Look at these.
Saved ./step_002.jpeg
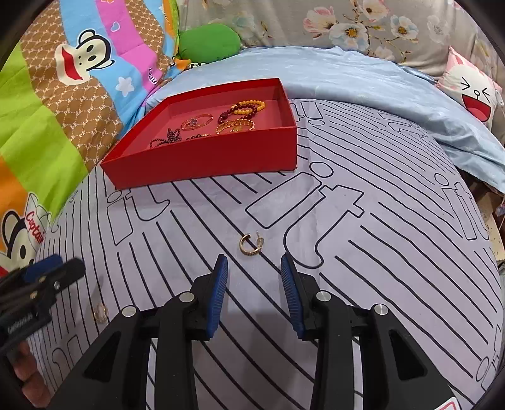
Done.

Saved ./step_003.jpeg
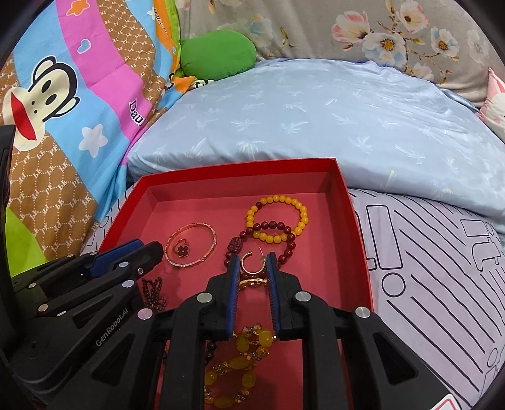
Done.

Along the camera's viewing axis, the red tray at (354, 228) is 131 mm out.
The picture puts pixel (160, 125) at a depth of 378 mm.
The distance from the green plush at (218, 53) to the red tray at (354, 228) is 843 mm.
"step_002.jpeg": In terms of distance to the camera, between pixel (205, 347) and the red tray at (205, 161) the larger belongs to the red tray at (205, 161).
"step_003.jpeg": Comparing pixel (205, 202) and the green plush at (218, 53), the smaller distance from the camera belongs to pixel (205, 202).
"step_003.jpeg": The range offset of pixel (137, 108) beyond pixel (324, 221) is 156 mm.
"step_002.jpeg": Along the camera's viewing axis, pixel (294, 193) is 178 mm out.
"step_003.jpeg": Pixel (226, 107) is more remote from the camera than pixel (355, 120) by 104 mm.
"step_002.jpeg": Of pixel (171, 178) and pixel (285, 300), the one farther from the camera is pixel (171, 178).
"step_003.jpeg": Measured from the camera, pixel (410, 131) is 231 mm away.
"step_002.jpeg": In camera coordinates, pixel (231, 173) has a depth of 204 mm.
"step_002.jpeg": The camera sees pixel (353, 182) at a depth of 178 mm.
